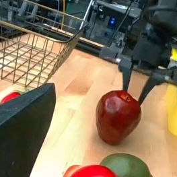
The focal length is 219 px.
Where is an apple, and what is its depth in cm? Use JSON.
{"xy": [118, 116], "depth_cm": 33.5}
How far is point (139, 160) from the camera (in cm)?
28.2
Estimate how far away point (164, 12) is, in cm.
36.7
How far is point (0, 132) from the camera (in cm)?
6.6
